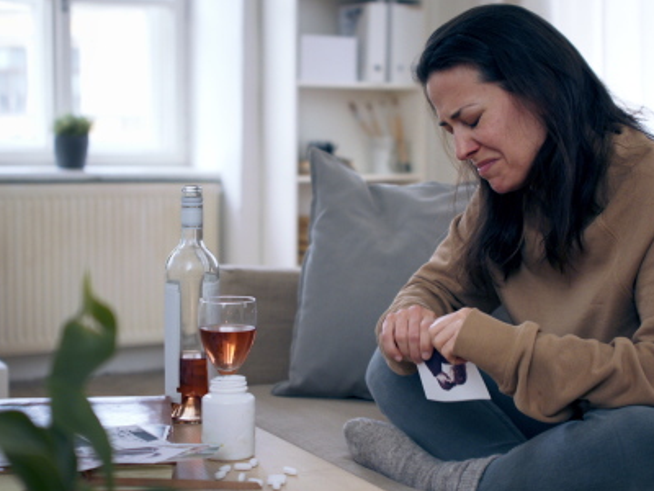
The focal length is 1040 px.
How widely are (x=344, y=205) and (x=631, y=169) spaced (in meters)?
0.76

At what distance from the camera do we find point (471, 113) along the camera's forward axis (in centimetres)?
157

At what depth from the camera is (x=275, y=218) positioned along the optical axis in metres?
4.10

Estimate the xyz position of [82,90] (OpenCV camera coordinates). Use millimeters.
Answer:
(-1004, -636, 4328)

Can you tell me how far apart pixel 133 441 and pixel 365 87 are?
299 cm

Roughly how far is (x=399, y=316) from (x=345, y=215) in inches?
23.3

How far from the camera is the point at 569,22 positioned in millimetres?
3569

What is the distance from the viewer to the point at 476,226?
174 cm

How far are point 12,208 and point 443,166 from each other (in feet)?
5.46

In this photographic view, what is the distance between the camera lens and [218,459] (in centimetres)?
131

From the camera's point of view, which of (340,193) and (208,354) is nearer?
(208,354)

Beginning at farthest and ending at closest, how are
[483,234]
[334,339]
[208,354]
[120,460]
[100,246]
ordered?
[100,246] > [334,339] > [483,234] > [208,354] > [120,460]

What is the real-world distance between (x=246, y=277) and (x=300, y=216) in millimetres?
2010

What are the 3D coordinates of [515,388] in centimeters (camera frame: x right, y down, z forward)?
(26, 20, 141)

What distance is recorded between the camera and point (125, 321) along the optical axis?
4.01 metres

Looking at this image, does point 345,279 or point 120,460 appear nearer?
point 120,460

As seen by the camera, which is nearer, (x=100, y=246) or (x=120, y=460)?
(x=120, y=460)

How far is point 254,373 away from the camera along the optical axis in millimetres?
2189

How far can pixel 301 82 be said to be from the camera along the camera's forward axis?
12.9ft

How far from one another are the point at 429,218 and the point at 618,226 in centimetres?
68

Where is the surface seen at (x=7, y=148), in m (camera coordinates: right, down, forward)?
(-1.27, -0.39, 4.20)

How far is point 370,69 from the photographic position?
4.03 metres

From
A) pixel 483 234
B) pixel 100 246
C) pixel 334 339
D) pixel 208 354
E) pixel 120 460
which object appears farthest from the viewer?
pixel 100 246
